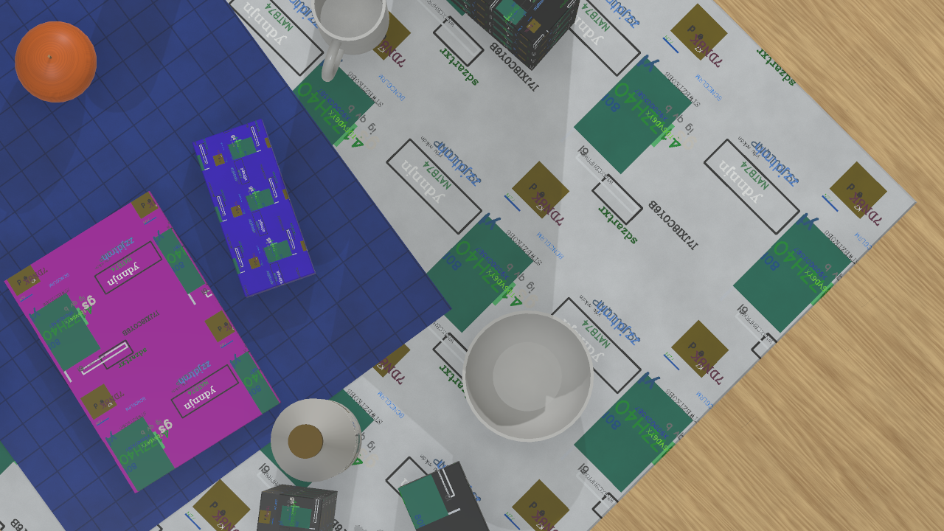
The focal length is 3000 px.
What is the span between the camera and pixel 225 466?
2914 millimetres

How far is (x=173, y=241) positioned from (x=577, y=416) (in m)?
0.427

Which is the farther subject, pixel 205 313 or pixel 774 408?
pixel 774 408

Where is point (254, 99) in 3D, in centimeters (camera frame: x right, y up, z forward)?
(-21.3, 16.2, 293.2)

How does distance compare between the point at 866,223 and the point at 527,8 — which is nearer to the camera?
the point at 527,8

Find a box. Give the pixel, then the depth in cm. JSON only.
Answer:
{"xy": [254, 208], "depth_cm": 290.1}

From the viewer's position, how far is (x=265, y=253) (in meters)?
2.899

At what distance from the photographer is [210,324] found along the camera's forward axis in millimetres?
2908

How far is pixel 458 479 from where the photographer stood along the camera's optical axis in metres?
2.836

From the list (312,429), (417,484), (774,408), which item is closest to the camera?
(312,429)

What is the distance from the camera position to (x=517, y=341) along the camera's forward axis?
9.563 feet

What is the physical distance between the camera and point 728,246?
2925mm

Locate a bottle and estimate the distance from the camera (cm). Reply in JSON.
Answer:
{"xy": [316, 439], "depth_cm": 261.5}

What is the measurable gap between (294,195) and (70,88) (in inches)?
9.48

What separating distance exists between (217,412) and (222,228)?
179 mm

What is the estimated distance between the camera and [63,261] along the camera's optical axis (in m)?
2.912

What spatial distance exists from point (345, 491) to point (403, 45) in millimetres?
439

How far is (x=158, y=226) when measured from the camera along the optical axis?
2913 millimetres

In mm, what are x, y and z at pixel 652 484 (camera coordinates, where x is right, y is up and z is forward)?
(223, -271, 3714)
